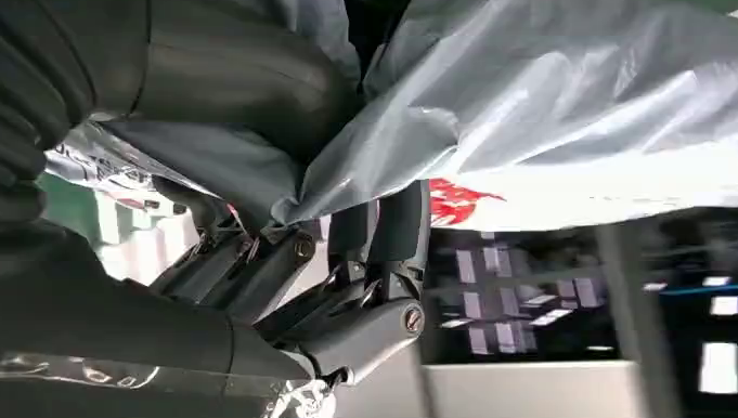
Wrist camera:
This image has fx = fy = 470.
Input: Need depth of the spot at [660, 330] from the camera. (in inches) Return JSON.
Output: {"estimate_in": 93.6}
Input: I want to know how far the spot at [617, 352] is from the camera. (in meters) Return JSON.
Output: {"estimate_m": 2.434}
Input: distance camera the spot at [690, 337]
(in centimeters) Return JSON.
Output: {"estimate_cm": 230.0}
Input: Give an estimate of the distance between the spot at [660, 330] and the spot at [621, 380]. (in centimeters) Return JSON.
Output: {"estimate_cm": 32.9}
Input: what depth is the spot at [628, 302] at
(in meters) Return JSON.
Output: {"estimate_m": 2.382}
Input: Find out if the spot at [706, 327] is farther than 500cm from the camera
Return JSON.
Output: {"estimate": false}
